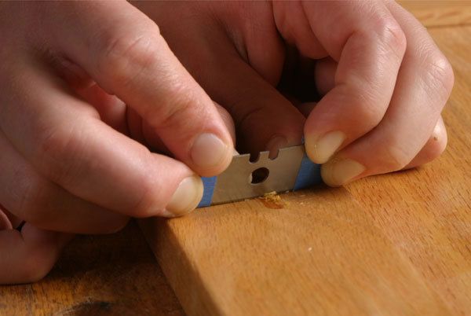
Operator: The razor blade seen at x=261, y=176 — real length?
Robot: about 0.035 m
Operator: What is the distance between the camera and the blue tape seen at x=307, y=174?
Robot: about 0.332 m
